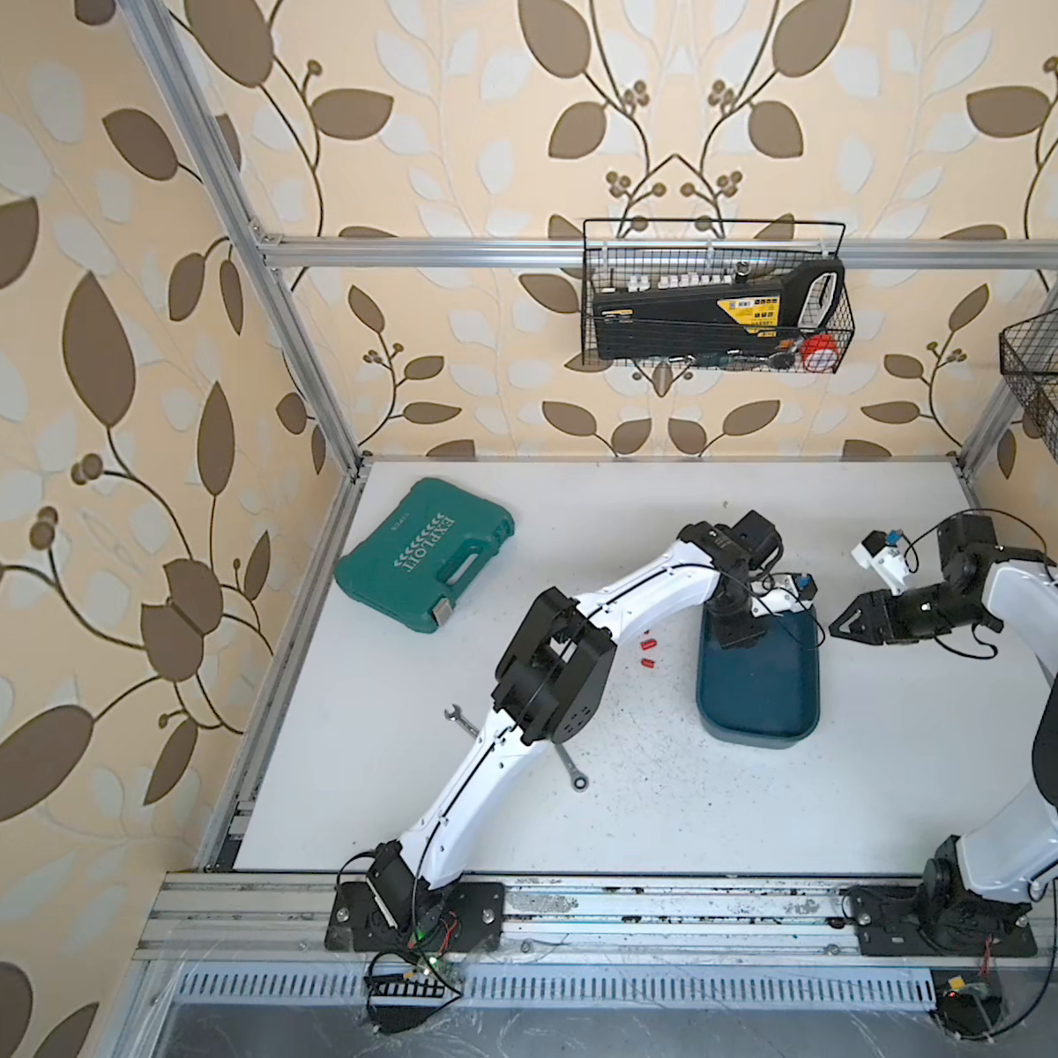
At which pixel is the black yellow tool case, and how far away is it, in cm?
(673, 324), 84.8 cm
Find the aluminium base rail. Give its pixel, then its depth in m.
(548, 928), 0.756 m
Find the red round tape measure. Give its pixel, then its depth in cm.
(820, 353), 88.1 cm
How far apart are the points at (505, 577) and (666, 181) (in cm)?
63.9
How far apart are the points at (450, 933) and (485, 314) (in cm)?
84.7
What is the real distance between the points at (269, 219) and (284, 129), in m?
0.134
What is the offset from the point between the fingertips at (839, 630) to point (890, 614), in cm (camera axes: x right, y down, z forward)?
3.1, -3.6, -9.4
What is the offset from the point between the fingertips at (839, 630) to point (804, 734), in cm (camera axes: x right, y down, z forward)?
-6.6, 12.4, -6.1
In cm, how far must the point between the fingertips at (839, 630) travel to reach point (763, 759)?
20.4
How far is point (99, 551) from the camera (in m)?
0.687
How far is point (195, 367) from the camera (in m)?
0.835
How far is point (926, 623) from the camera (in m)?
0.786
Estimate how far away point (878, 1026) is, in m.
0.695
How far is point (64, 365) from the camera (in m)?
0.639
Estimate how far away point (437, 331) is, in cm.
105.3
